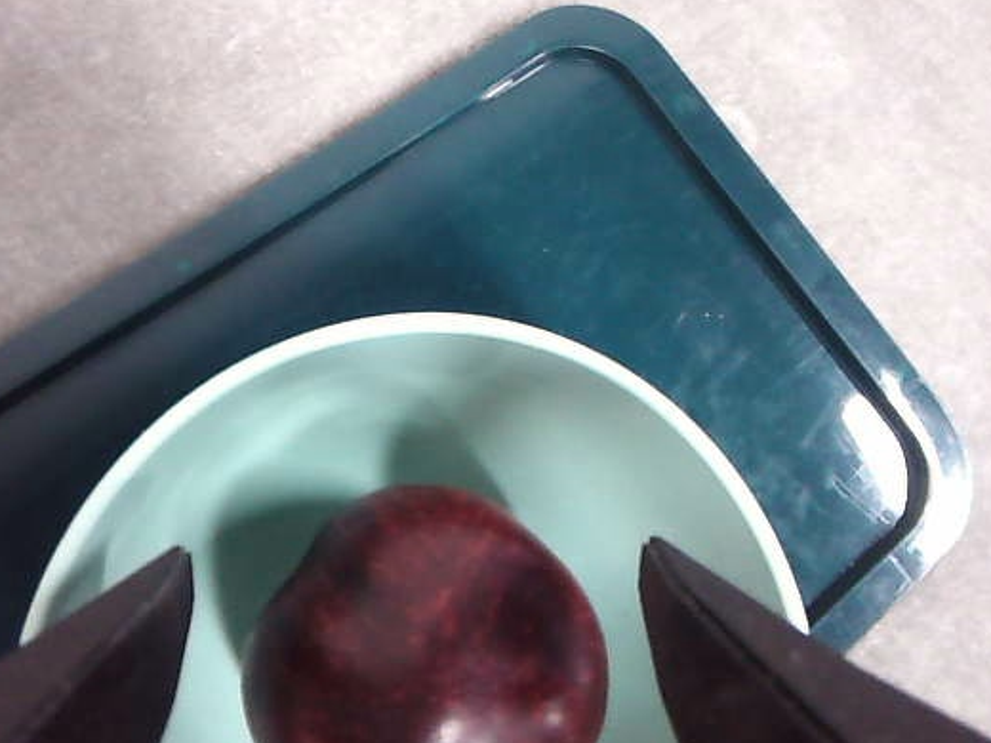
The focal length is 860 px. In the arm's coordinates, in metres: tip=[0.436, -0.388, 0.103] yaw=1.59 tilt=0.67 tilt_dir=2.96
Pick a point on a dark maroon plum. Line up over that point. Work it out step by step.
Dark maroon plum: at (425, 654)
Spot straight below the gripper: (418, 570)
Gap right in the image: about 0.001 m
Gap up in the image: about -0.012 m
Image right, in the arm's axes = (cos(yaw), sin(yaw)) = (cos(1.59), sin(1.59)) = (-0.019, 1.000)
Image up, in the arm's axes = (-sin(yaw), cos(yaw)) = (-1.000, -0.019)
Move = gap right * image right + gap up * image up = 0.001 * (-0.019, 1.000) + (-0.012) * (-1.000, -0.019) = (0.012, 0.001) m
Goal = tip + move = (0.436, -0.388) + (0.012, 0.001) = (0.448, -0.387) m
Distance to move = sqrt(0.012^2 + 0.001^2) = 0.012 m
Lined up already (within 0.02 m)? 0.012 < 0.02, so yes
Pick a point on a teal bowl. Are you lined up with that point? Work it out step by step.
Teal bowl: at (606, 454)
Spot straight below the gripper: (418, 570)
Gap right in the image: about 0.038 m
Gap up in the image: about 0.022 m
Image right, in the arm's axes = (cos(yaw), sin(yaw)) = (cos(1.59), sin(1.59)) = (-0.019, 1.000)
Image up, in the arm's axes = (-sin(yaw), cos(yaw)) = (-1.000, -0.019)
Move = gap right * image right + gap up * image up = 0.038 * (-0.019, 1.000) + 0.022 * (-1.000, -0.019) = (-0.023, 0.038) m
Goal = tip + move = (0.436, -0.388) + (-0.023, 0.038) = (0.413, -0.350) m
Distance to move = sqrt((-0.023)^2 + 0.038^2) = 0.044 m
Lined up (within 0.02 m)? 0.044 >= 0.02, so no
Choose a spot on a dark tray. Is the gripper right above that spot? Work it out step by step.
Dark tray: at (654, 244)
Spot straight below the gripper: (418, 570)
Gap right in the image: about 0.068 m
Gap up in the image: about 0.082 m
Image right, in the arm's axes = (cos(yaw), sin(yaw)) = (cos(1.59), sin(1.59)) = (-0.019, 1.000)
Image up, in the arm's axes = (-sin(yaw), cos(yaw)) = (-1.000, -0.019)
Move = gap right * image right + gap up * image up = 0.068 * (-0.019, 1.000) + 0.082 * (-1.000, -0.019) = (-0.083, 0.066) m
Goal = tip + move = (0.436, -0.388) + (-0.083, 0.066) = (0.353, -0.322) m
Distance to move = sqrt((-0.083)^2 + 0.066^2) = 0.106 m
Lined up (within 0.02 m)? 0.106 >= 0.02, so no
